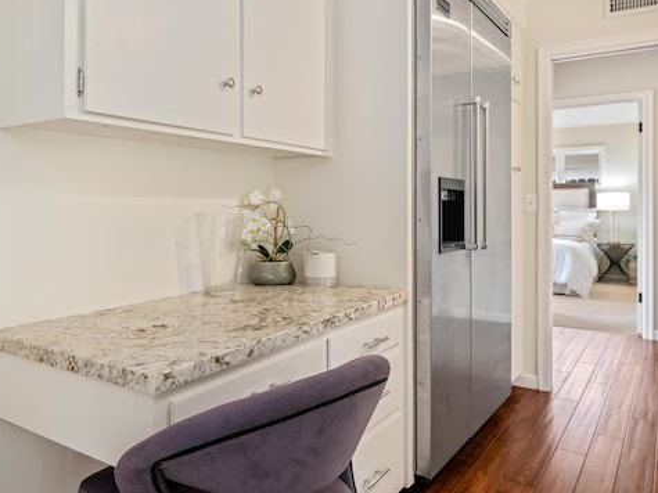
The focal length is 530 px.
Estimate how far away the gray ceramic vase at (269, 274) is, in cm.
213.9
